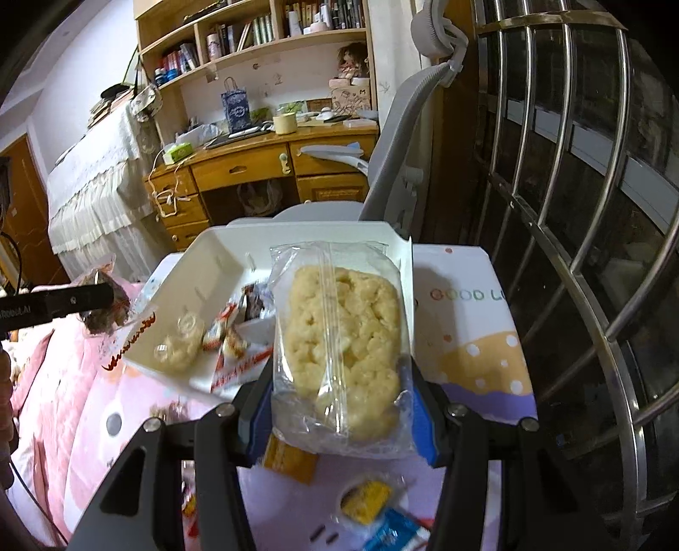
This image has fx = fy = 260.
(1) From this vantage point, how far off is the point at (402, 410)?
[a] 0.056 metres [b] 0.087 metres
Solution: b
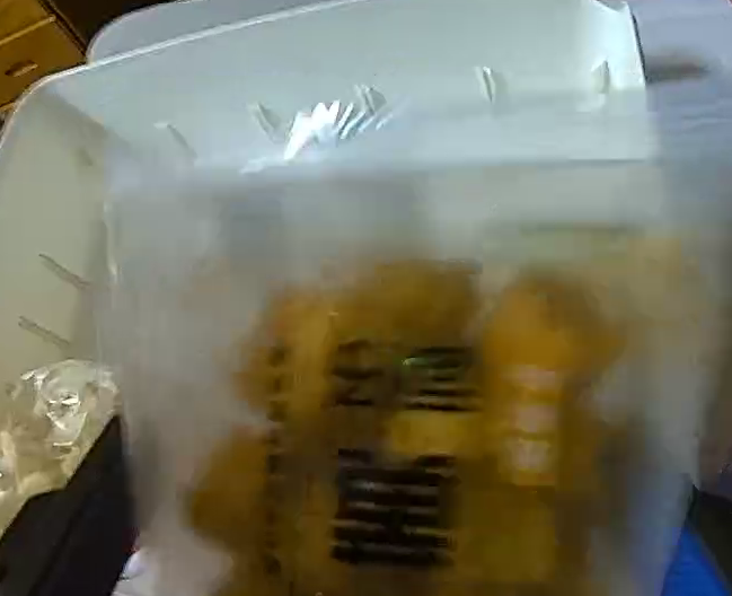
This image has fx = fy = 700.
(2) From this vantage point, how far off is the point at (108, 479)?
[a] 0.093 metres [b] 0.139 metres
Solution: a
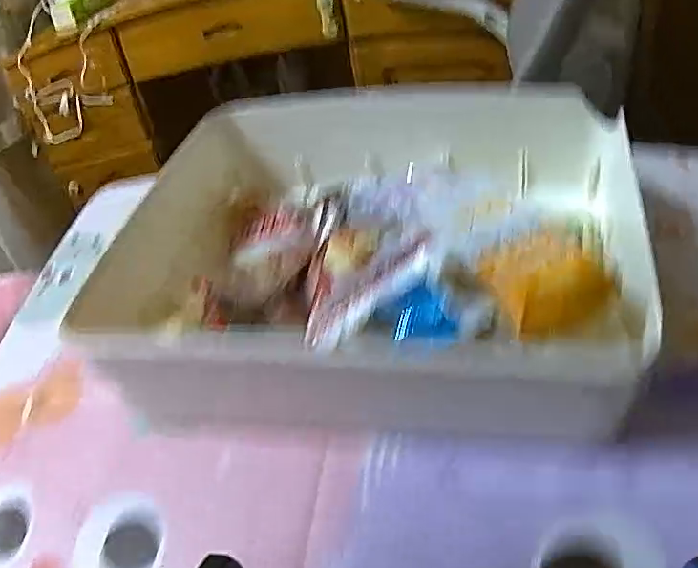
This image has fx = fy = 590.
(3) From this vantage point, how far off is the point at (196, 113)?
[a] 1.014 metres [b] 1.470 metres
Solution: b
